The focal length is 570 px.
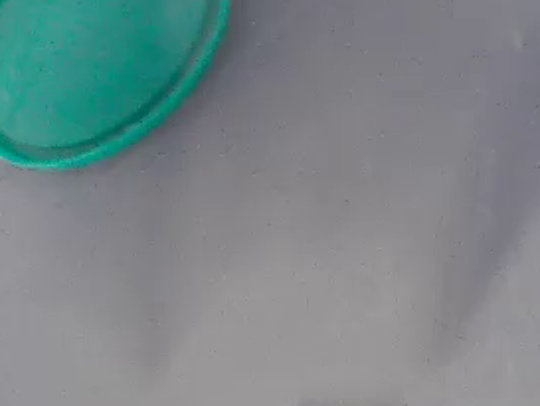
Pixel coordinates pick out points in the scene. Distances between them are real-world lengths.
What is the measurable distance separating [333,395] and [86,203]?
0.247 ft

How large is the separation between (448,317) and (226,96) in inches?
2.89

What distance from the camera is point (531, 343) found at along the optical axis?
0.119m

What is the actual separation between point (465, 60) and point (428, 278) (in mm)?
55

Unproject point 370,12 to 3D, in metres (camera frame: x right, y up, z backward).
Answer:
(0.024, 0.049, -0.134)

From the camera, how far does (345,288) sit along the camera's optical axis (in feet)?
0.409

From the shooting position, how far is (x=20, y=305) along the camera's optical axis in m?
0.130

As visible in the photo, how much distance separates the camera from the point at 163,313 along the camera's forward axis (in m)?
0.127

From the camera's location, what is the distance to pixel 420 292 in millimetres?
123

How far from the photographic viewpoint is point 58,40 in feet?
0.452

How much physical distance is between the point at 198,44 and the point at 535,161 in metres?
0.088

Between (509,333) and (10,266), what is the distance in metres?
0.128

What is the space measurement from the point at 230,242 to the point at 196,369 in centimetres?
3.1

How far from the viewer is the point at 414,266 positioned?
0.408ft

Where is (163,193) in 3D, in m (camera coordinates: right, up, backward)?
(-0.025, 0.002, -0.131)

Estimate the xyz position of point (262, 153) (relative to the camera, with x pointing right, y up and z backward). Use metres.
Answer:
(-0.002, 0.011, -0.130)

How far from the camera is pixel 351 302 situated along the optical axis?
12.4 cm

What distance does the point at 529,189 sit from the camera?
0.409ft
